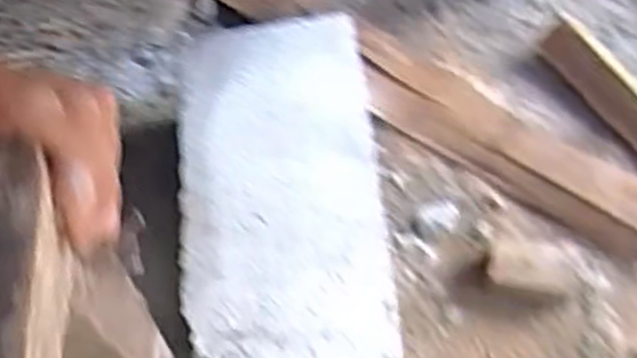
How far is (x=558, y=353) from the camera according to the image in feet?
2.701

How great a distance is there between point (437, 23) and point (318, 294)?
0.436 meters

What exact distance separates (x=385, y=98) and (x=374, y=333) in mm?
345

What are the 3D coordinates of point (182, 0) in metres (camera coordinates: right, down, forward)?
(-0.179, -0.232, 1.063)

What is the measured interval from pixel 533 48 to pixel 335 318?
0.446 m

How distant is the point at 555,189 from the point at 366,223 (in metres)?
0.237

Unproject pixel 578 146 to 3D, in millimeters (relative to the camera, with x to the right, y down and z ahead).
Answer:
(284, -34, 902)

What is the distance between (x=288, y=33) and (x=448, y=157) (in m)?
0.230

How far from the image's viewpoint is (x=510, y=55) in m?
0.988

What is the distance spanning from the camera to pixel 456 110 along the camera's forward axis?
0.961 m

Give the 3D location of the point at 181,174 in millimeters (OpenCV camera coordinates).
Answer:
(-137, -4, 800)

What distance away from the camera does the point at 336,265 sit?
2.471 ft

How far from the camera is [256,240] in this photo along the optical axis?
0.770 meters

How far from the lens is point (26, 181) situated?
0.797ft

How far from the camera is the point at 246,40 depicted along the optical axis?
874 millimetres

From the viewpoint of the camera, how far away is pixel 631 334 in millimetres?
835

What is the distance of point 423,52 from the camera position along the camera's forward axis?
100.1 centimetres
